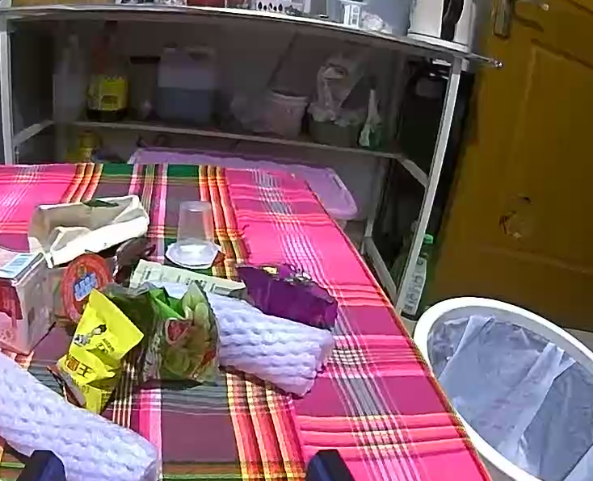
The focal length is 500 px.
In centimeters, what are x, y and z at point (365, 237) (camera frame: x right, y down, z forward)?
(23.2, -1.3, 166.0)

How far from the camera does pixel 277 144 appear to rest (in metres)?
1.393

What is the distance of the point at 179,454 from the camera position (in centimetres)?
20.8

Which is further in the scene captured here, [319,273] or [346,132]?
[346,132]

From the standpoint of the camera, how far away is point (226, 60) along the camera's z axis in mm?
1398

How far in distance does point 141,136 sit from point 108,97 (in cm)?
15.8

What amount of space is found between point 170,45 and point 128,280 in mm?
1136

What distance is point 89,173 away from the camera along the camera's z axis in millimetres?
538

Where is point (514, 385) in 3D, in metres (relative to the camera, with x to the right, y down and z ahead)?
(0.234, 0.138, 0.469)

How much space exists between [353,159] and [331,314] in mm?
1268

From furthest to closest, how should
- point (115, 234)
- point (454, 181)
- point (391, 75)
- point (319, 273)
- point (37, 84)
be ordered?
1. point (391, 75)
2. point (454, 181)
3. point (37, 84)
4. point (319, 273)
5. point (115, 234)

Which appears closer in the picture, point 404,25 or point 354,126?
point 404,25

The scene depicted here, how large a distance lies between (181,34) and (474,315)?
116.8cm

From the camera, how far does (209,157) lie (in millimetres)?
1311

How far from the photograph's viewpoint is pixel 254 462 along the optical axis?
0.697ft

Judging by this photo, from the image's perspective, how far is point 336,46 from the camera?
124.4 centimetres

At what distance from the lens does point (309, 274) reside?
0.396 metres

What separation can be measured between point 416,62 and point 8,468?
1.502m

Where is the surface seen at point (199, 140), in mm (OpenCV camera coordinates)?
(-261, -287, 1364)

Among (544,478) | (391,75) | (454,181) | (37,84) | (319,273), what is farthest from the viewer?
(391,75)

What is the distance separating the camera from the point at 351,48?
122.4 centimetres

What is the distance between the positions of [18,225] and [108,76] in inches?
39.05

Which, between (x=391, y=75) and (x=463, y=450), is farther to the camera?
(x=391, y=75)
